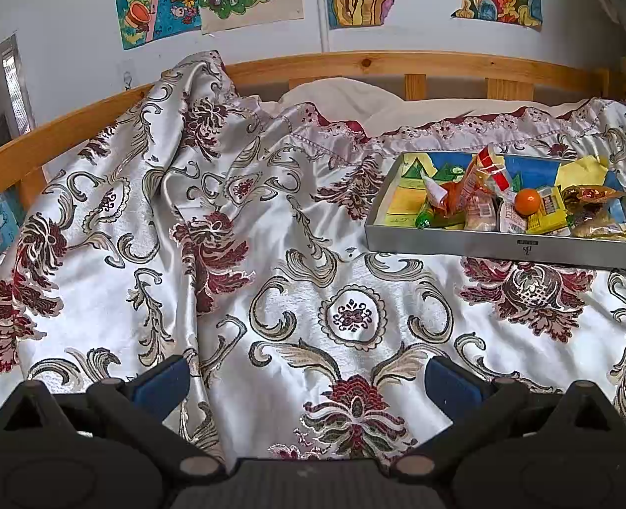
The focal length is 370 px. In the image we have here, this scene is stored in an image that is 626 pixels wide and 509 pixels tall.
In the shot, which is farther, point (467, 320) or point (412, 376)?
point (467, 320)

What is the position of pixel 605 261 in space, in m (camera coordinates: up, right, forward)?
(-0.003, 0.327, 0.316)

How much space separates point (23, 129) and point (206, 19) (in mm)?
813

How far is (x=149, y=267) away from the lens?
36.7 centimetres

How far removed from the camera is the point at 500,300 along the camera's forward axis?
334 millimetres

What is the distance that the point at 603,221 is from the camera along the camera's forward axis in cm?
34.5

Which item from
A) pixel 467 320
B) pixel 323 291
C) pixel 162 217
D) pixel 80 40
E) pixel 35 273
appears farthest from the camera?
pixel 80 40

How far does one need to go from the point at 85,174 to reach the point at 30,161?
0.11 metres

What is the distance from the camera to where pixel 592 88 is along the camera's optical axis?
2.097ft

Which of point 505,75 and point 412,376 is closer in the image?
point 412,376

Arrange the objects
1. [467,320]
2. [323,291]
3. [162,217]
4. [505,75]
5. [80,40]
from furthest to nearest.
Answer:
[80,40], [505,75], [162,217], [323,291], [467,320]

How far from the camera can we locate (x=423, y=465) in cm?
6.0

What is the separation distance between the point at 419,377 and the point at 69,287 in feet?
0.98

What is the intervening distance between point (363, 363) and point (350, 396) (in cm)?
3.9

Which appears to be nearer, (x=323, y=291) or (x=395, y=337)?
(x=395, y=337)

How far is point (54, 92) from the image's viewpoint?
0.90m

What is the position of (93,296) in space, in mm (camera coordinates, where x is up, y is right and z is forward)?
(-34, -189, 275)

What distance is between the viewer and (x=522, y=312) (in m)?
0.31

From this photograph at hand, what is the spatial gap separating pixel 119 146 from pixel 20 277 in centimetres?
32.3

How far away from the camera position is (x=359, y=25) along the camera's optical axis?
738 mm

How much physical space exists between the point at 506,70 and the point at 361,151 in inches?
16.18

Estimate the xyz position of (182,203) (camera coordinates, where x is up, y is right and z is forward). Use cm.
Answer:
(7.0, -17.7, 47.4)

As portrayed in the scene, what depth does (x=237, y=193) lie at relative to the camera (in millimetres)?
534
